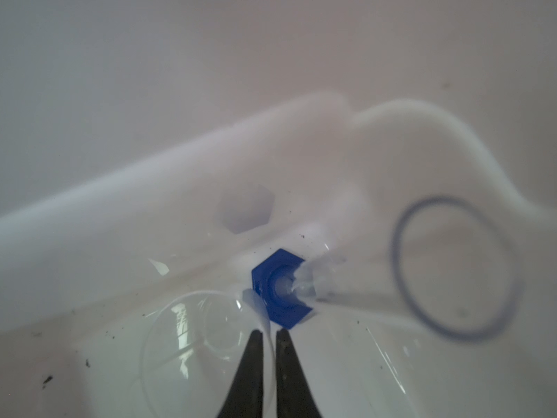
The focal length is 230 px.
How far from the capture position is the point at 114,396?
0.121 meters

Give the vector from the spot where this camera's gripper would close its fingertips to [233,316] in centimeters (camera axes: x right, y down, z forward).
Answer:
(-2.3, 1.1, 4.7)

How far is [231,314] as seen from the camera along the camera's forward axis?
14.1 cm

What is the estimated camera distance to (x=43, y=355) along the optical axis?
4.78 inches

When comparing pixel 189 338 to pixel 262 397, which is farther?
pixel 189 338

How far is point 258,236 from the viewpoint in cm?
15.6

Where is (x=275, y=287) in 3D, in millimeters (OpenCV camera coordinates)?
(-2, 46, 145)

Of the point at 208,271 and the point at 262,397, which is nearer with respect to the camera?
the point at 262,397

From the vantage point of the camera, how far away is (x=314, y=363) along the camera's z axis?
0.458 feet

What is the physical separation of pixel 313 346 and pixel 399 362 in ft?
0.177

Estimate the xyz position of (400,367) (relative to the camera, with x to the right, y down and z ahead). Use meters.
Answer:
(0.074, 0.090, 0.145)

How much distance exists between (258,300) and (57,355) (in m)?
0.113

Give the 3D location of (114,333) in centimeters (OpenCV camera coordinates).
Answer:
(-9.4, 6.6, 12.9)

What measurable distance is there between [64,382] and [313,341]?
5.45 inches

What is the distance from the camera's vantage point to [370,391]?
140mm

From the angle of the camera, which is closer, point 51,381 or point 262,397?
point 262,397

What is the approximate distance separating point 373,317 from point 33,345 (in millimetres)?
198

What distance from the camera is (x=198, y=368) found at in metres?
0.131

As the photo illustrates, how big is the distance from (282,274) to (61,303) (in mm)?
130

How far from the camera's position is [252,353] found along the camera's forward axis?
3.06 inches

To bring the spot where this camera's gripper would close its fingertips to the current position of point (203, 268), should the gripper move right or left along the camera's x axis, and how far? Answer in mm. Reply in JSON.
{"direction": "left", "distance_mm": 42}

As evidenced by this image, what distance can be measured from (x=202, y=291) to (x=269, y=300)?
4.1 centimetres

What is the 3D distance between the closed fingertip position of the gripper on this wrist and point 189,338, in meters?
0.065

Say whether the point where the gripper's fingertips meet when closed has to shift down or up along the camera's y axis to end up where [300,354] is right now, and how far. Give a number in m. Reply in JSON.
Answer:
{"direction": "down", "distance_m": 0.030}

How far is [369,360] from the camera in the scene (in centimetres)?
14.4
